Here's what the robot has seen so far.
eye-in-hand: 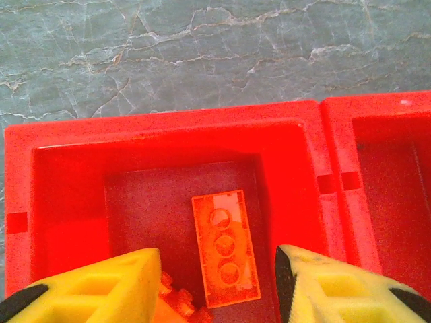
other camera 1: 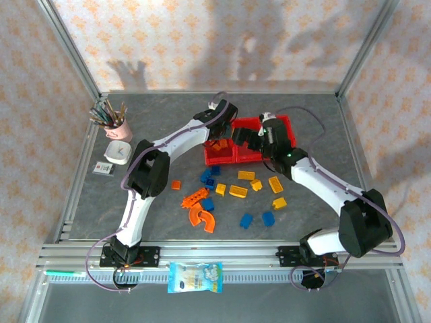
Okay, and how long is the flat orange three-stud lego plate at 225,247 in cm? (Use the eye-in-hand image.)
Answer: 6.4 cm
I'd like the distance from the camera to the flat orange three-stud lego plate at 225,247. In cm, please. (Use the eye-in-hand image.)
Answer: 15.6 cm
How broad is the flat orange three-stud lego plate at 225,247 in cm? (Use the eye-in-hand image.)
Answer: 3.1 cm
